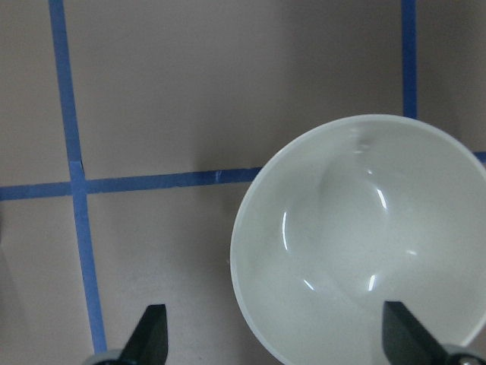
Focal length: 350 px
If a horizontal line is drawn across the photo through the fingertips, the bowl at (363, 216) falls above it.
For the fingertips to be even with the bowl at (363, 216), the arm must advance 0.099 m.
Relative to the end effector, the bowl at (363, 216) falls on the right.
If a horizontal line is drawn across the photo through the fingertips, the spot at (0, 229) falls above it.
